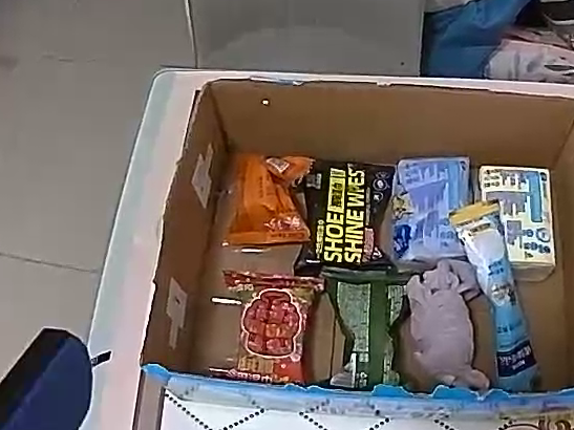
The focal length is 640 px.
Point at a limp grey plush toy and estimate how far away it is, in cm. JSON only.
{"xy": [439, 324], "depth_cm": 47.9}
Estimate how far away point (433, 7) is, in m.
1.109
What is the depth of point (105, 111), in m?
1.549
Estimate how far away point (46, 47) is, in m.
1.677
